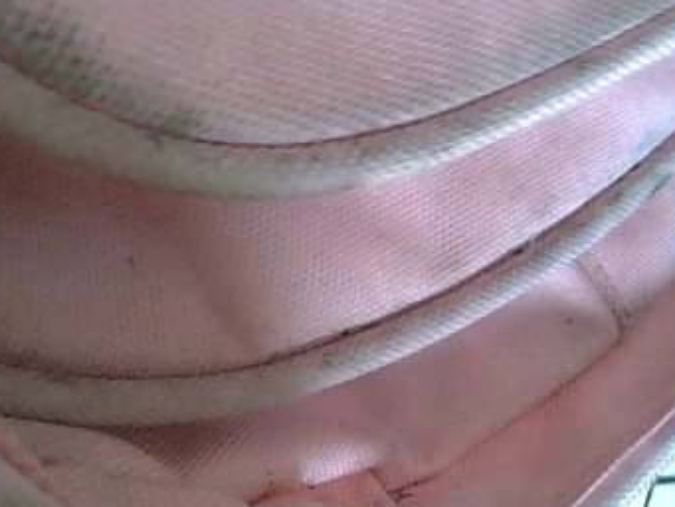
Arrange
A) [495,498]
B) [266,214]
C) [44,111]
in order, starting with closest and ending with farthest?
[44,111], [266,214], [495,498]

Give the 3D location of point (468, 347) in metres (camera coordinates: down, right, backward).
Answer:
(0.016, 0.022, -0.135)

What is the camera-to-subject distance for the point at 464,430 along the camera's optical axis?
0.131 meters

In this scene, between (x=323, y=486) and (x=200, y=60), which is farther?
(x=323, y=486)

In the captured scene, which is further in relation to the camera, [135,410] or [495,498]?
[495,498]

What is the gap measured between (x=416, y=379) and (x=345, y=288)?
2.9cm

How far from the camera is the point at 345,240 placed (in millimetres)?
108

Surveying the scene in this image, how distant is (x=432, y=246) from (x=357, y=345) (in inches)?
0.73

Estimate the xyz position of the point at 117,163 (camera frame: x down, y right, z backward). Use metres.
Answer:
(-0.010, -0.024, -0.083)

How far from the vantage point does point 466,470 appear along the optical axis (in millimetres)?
128

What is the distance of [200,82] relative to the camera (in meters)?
0.084

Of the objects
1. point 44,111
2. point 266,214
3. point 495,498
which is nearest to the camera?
point 44,111

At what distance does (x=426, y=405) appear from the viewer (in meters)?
0.129

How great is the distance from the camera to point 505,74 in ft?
0.340

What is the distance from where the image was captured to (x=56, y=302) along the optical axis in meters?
0.089

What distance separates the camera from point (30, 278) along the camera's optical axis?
87 mm

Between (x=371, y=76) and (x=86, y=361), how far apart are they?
48mm

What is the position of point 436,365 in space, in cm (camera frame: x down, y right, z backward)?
(1.9, 1.6, -13.1)

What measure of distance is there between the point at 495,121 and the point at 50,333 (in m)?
0.062

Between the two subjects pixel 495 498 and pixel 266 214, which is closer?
pixel 266 214

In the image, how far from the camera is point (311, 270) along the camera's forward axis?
0.347ft
